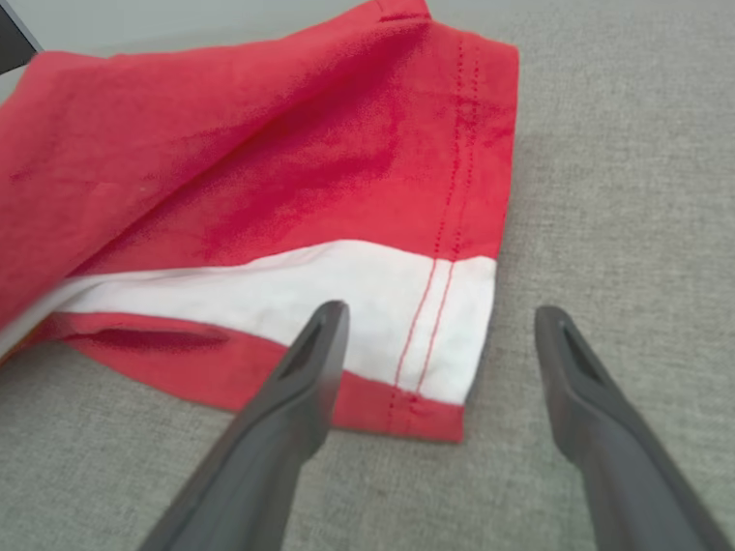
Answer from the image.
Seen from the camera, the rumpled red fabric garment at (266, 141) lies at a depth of 16cm.
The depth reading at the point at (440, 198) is 14cm.
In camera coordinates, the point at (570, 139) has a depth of 17cm.
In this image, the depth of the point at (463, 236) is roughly 13cm.
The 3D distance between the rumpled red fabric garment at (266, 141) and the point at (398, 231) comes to 5cm.
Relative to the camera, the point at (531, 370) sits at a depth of 11cm.
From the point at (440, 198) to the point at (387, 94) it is 4cm.
